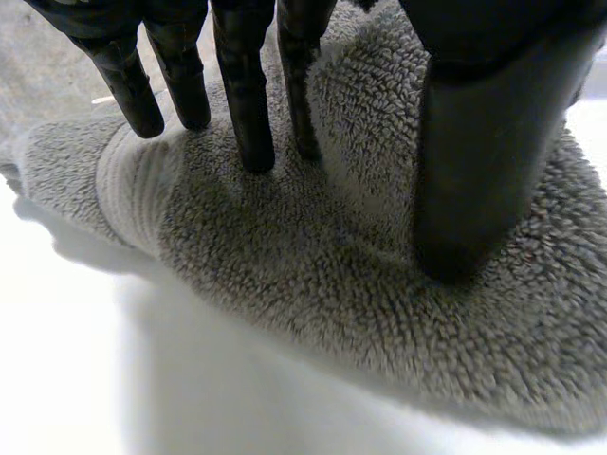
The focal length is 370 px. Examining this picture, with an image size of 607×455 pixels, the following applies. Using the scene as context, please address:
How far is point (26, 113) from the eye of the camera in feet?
1.865

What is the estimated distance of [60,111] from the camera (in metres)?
0.601

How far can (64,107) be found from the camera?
603 mm

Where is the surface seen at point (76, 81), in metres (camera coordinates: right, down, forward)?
(-0.373, -0.244, 0.603)

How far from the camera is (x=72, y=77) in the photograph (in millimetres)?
599

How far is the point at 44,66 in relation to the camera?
57.0 cm

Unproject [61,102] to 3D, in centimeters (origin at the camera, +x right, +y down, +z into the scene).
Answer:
(-39.3, -20.7, 59.7)

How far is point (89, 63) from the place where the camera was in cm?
61.1

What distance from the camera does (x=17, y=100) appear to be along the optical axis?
55.7cm

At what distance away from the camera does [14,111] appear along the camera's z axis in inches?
22.00

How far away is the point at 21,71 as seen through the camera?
0.553 meters
